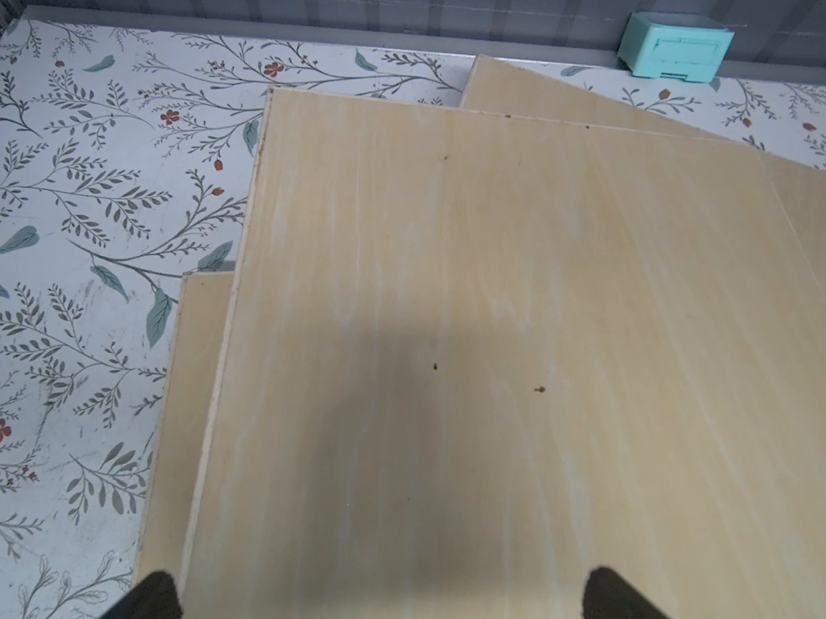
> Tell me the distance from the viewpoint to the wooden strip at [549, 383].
It's about 180 millimetres away.
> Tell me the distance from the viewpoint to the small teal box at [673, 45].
It's about 306 millimetres away.
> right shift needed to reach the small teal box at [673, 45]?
yep
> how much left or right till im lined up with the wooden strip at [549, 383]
That's 74 millimetres right.
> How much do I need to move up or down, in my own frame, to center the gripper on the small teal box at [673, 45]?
That's 139 millimetres up, gripper frame.
